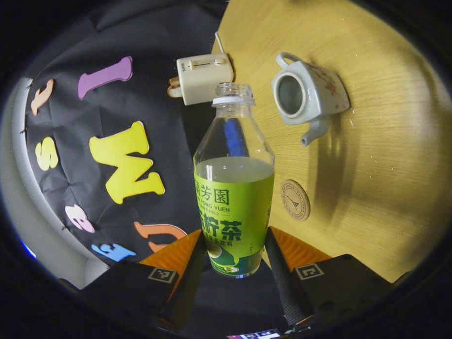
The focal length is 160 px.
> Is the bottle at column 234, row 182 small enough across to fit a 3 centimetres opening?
No.
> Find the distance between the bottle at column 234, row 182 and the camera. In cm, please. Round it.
9 centimetres.
